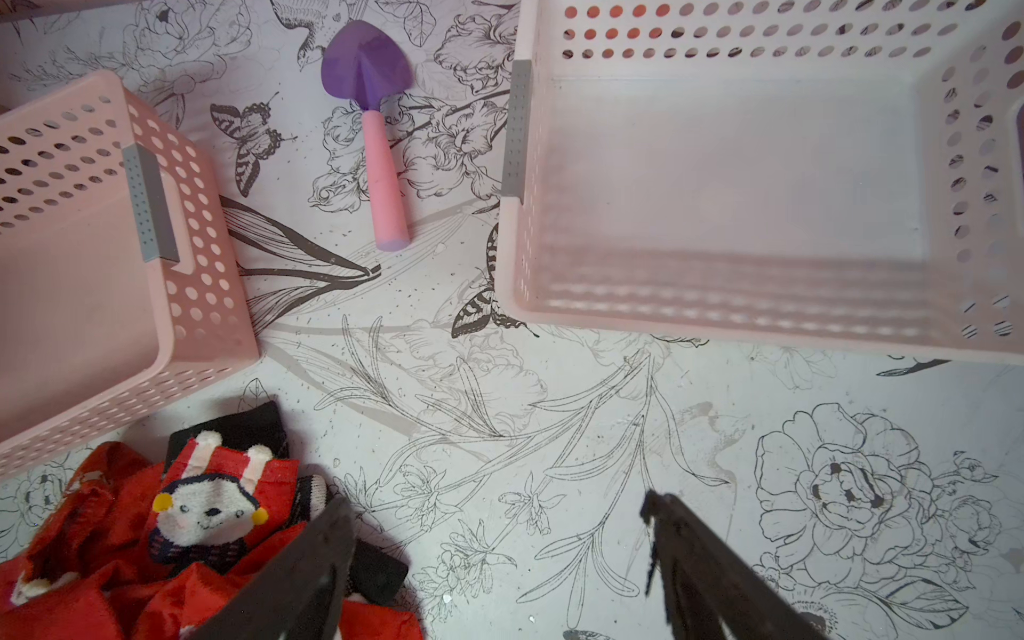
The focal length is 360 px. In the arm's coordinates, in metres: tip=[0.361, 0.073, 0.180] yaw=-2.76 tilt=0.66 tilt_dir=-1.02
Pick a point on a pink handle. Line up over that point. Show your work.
Pink handle: pixel (385, 196)
Where the gripper would land: (534, 436)
Gap right in the picture: about -0.109 m
Gap up in the picture: about 0.163 m
Picture right, in the arm's axes = (cos(yaw), sin(yaw)) = (cos(-2.76), sin(-2.76)) = (-0.928, -0.372)
Picture up, in the arm's axes = (-sin(yaw), cos(yaw)) = (0.372, -0.928)
Move = gap right * picture right + gap up * picture up = -0.109 * (-0.928, -0.372) + 0.163 * (0.372, -0.928) = (0.162, -0.111) m
New position = tip + move = (0.361, 0.073) + (0.162, -0.111) = (0.523, -0.038) m
Distance to move = sqrt(0.162^2 + (-0.111)^2) = 0.196 m
Already lined up (within 0.02 m)? 0.196 >= 0.02, so no
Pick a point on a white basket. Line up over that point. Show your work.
White basket: pixel (762, 165)
Where the gripper would land: (534, 436)
Gap right in the picture: about 0.170 m
Gap up in the picture: about 0.181 m
Picture right, in the arm's axes = (cos(yaw), sin(yaw)) = (cos(-2.76), sin(-2.76)) = (-0.928, -0.372)
Picture up, in the arm's axes = (-sin(yaw), cos(yaw)) = (0.372, -0.928)
Move = gap right * picture right + gap up * picture up = 0.170 * (-0.928, -0.372) + 0.181 * (0.372, -0.928) = (-0.090, -0.231) m
New position = tip + move = (0.361, 0.073) + (-0.090, -0.231) = (0.271, -0.158) m
Distance to move = sqrt((-0.090)^2 + (-0.231)^2) = 0.248 m
Already lined up (within 0.02 m)? 0.248 >= 0.02, so no
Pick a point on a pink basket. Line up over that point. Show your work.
Pink basket: pixel (126, 327)
Where the gripper would land: (534, 436)
Gap right in the picture: about -0.345 m
Gap up in the picture: about 0.076 m
Picture right, in the arm's axes = (cos(yaw), sin(yaw)) = (cos(-2.76), sin(-2.76)) = (-0.928, -0.372)
Picture up, in the arm's axes = (-sin(yaw), cos(yaw)) = (0.372, -0.928)
Move = gap right * picture right + gap up * picture up = -0.345 * (-0.928, -0.372) + 0.076 * (0.372, -0.928) = (0.348, 0.058) m
New position = tip + move = (0.361, 0.073) + (0.348, 0.058) = (0.709, 0.131) m
Distance to move = sqrt(0.348^2 + 0.058^2) = 0.353 m
Already lined up (within 0.02 m)? 0.353 >= 0.02, so no
